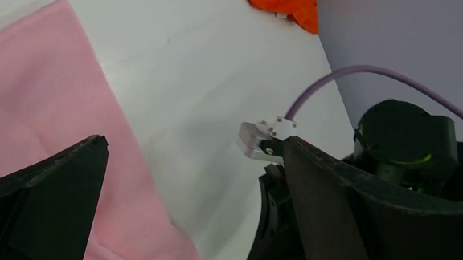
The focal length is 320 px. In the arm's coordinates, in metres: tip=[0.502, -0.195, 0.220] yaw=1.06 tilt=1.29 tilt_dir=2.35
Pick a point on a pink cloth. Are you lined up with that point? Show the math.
Pink cloth: pixel (30, 92)
Going straight down, the gripper lands at: (51, 166)
Offset right in the picture ~ -0.029 m
Offset up in the picture ~ 0.065 m
Picture right, in the arm's axes = (cos(yaw), sin(yaw)) = (cos(1.06), sin(1.06)) = (0.489, 0.872)
Picture up, in the arm's axes = (-sin(yaw), cos(yaw)) = (-0.872, 0.489)
Move = offset right * picture right + offset up * picture up = -0.029 * (0.489, 0.872) + 0.065 * (-0.872, 0.489) = (-0.071, 0.006) m
Target = tip + move = (0.502, -0.195) + (-0.071, 0.006) = (0.431, -0.189) m
Length of the move = sqrt((-0.071)**2 + 0.006**2) = 0.071 m
Lined up (within 0.02 m)? 0.071 >= 0.02, so no
